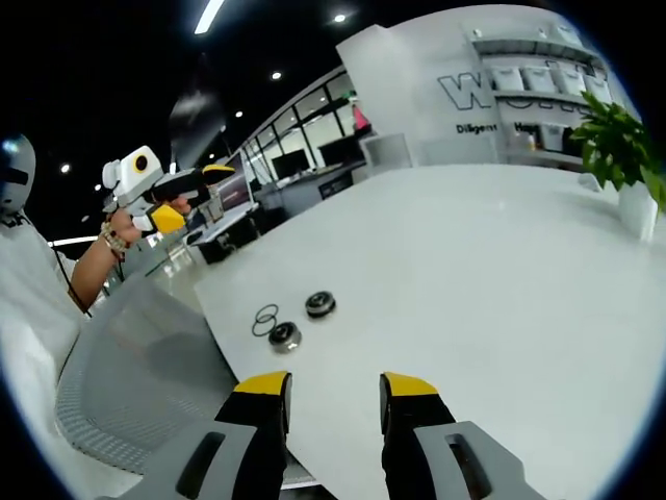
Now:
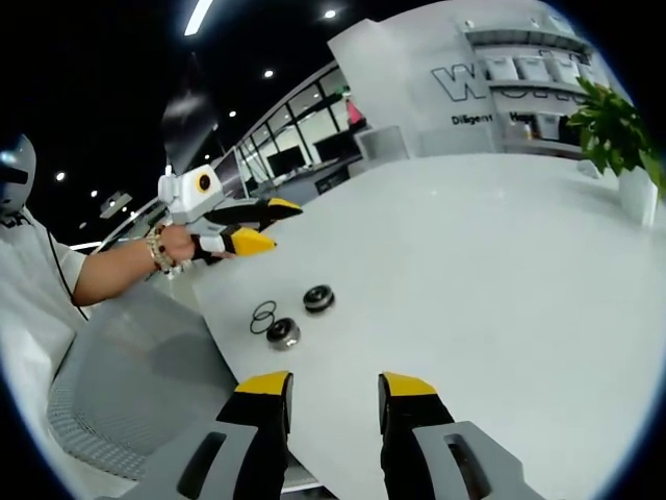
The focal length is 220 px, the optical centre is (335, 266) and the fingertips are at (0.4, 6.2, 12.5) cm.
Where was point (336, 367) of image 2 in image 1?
[336, 370]
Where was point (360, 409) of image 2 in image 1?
[360, 413]
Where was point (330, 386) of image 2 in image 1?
[330, 389]
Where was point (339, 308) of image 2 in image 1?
[340, 313]
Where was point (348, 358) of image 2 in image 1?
[348, 363]
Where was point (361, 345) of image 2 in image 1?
[361, 350]
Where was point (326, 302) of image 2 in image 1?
[327, 308]
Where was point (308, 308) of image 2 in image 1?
[310, 313]
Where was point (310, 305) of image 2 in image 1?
[312, 310]
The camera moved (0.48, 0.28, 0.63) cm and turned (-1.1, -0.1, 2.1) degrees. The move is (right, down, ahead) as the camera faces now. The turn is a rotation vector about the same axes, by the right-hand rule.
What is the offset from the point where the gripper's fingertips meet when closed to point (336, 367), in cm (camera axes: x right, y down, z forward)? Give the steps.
Match in image 1: (336, 370)
Lens distortion: small
With the camera's turn undone = (336, 370) rotated by (1.1, 0.1, -2.1) degrees = (340, 365)
Parallax in x = 340 − 336 = 4 px, too small to triangulate
Estimated depth ≈ 20.6 cm
Right of the camera ≈ 0.1 cm
Down from the camera ≈ 10.1 cm
Offset = (right, down, depth) − fingertips = (0.1, 10.1, 20.6) − (0.4, 6.2, 12.5) = (-0.3, 3.9, 8.1) cm
Between the fingers? no
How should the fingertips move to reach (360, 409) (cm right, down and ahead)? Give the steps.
Match in image 1: (360, 413)
Lens distortion: too large to triangulate
Estimated depth ≈ 15.8 cm
Right of the camera ≈ 2.1 cm
Down from the camera ≈ 12.2 cm
Offset = (right, down, depth) − fingertips = (2.1, 12.2, 15.8) − (0.4, 6.2, 12.5) = (1.7, 6.0, 3.3) cm
Between the fingers? no
